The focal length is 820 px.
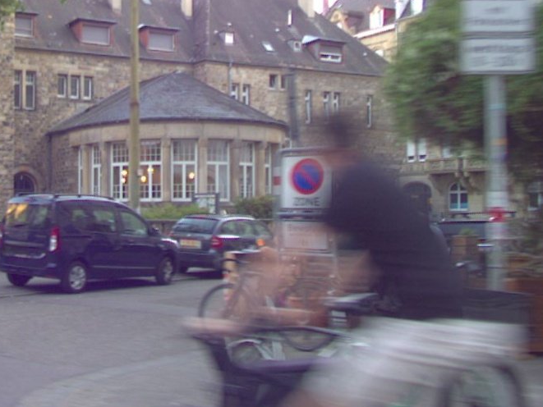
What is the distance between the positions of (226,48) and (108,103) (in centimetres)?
809

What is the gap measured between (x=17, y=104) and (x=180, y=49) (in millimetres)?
10109

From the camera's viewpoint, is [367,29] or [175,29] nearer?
[175,29]

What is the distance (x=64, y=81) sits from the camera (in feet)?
129

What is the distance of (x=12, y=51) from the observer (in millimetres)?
35091

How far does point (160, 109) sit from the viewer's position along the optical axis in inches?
1349

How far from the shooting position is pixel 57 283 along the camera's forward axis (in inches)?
656

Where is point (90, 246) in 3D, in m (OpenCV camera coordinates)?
(-3.39, 0.80, 15.04)

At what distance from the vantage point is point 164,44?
43.4 m

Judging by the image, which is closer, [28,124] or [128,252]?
[128,252]

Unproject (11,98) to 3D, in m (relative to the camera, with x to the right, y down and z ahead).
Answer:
(-11.52, -4.56, 35.07)

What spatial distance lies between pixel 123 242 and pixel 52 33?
26919mm

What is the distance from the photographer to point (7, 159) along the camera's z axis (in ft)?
114

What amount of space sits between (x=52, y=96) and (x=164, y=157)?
343 inches

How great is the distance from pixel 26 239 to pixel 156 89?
2264 centimetres

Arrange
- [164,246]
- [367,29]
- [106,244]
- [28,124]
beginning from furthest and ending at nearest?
[367,29] → [28,124] → [164,246] → [106,244]

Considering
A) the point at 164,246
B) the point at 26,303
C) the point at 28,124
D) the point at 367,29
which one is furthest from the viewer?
the point at 367,29

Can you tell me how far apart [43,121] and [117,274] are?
80.7 ft

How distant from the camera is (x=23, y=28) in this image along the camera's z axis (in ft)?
126

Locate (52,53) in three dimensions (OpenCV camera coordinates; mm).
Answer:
(-10593, -7113, 38562)

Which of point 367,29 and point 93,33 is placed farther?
point 367,29

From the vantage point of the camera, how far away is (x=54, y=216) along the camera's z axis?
47.2 ft

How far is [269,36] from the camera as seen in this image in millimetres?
47948
